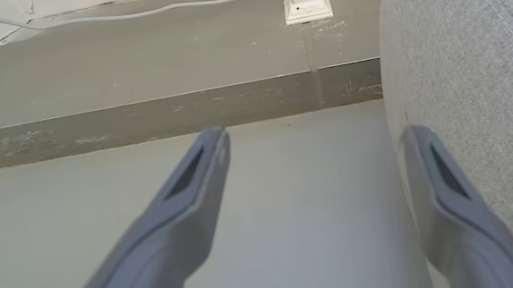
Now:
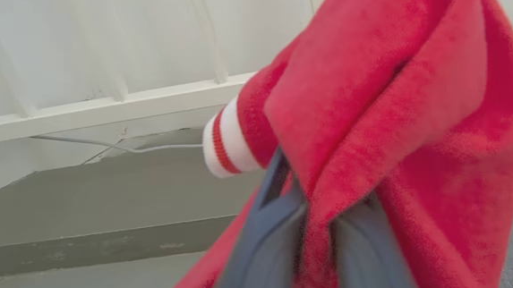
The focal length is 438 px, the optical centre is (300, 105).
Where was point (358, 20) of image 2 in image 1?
moved
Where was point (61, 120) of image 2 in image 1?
out of view
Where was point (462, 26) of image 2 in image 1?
out of view
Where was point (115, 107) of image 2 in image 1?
out of view
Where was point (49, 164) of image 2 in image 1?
out of view
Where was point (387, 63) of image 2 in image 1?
out of view
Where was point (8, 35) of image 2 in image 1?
out of view
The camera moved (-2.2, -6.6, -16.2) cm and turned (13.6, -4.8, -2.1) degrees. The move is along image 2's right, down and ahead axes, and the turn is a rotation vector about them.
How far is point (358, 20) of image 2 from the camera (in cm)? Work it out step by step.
In image 1: it moved, so can't triangulate
Depth: about 8.8 cm
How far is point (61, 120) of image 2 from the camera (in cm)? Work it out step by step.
In image 1: out of view, so can't triangulate
Depth: about 82.1 cm
